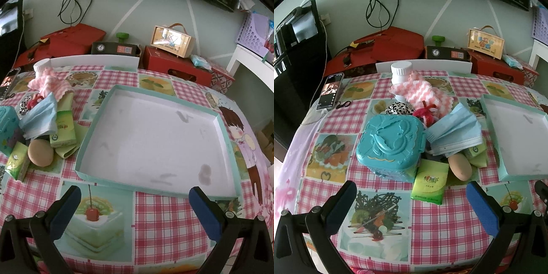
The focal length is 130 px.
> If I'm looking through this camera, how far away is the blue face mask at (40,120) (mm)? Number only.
171
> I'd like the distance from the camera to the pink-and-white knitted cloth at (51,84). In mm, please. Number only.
230
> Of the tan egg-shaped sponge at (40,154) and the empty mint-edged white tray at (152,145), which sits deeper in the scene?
empty mint-edged white tray
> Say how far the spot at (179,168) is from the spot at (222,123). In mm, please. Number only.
190
